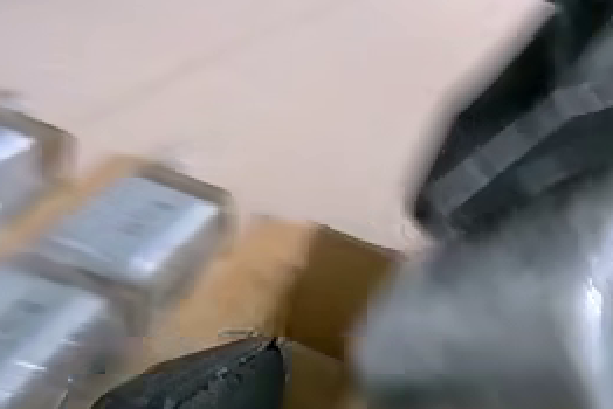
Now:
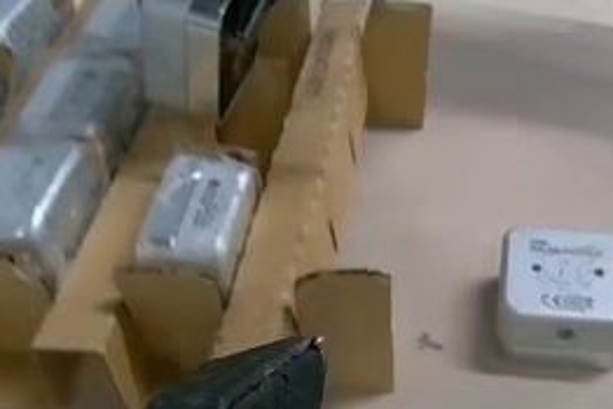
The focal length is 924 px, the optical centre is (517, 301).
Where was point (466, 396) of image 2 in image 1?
out of view
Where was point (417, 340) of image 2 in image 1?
out of view
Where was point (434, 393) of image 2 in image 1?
out of view
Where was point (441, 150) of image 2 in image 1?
out of view
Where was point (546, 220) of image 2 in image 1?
out of view
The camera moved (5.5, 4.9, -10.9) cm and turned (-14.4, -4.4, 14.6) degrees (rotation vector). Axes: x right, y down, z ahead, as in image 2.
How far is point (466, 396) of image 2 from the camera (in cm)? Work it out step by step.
Same point in image 1: out of view, so can't triangulate
Depth ≈ 26.5 cm
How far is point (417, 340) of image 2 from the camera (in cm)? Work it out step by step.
Same point in image 1: out of view, so can't triangulate
Depth ≈ 27.8 cm
